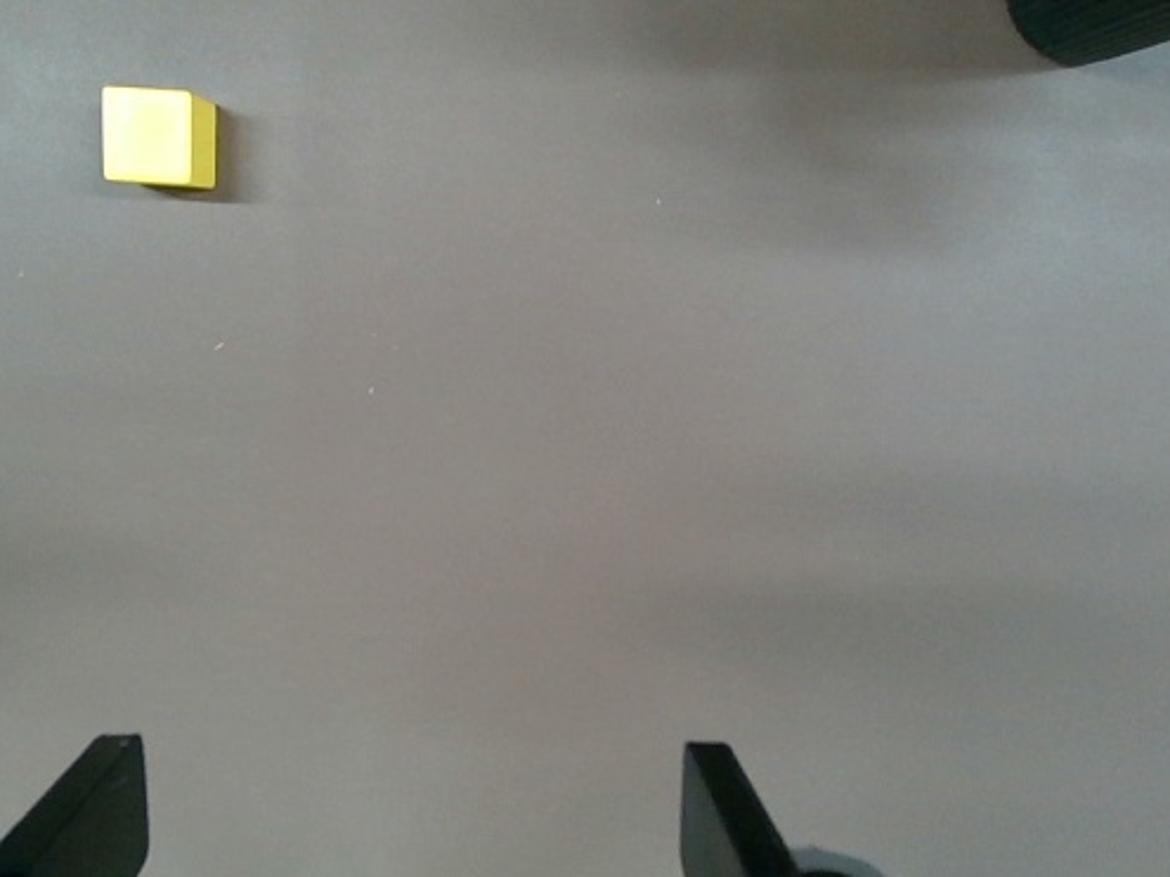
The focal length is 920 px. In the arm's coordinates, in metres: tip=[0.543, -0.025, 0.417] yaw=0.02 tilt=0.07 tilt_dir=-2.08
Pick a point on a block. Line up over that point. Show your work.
Block: at (159, 138)
Going straight down, the gripper lands at: (481, 411)
Error right in the picture: about -0.175 m
Error up in the picture: about 0.162 m
Picture right, in the arm's axes = (cos(yaw), sin(yaw)) = (cos(0.02), sin(0.02)) = (1.000, 0.020)
Picture up, in the arm's axes = (-sin(yaw), cos(yaw)) = (-0.020, 1.000)
Move = error right * picture right + error up * picture up = -0.175 * (1.000, 0.020) + 0.162 * (-0.020, 1.000) = (-0.178, 0.159) m
Target = tip + move = (0.543, -0.025) + (-0.178, 0.159) = (0.365, 0.134) m
Length of the move = sqrt((-0.178)^2 + 0.159^2) = 0.239 m
Lined up already (within 0.02 m)? 0.239 >= 0.02, so no
